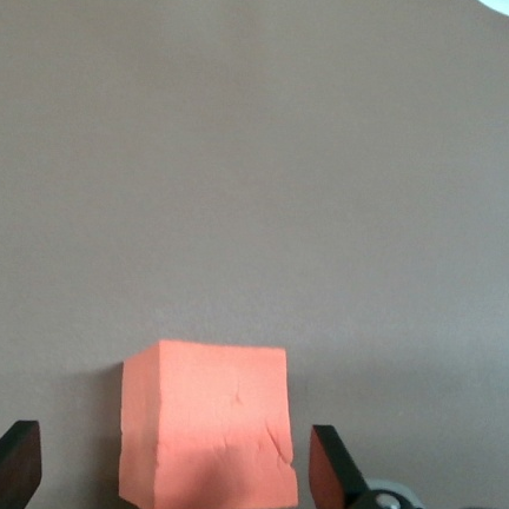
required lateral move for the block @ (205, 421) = right
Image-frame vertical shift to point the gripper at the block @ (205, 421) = up
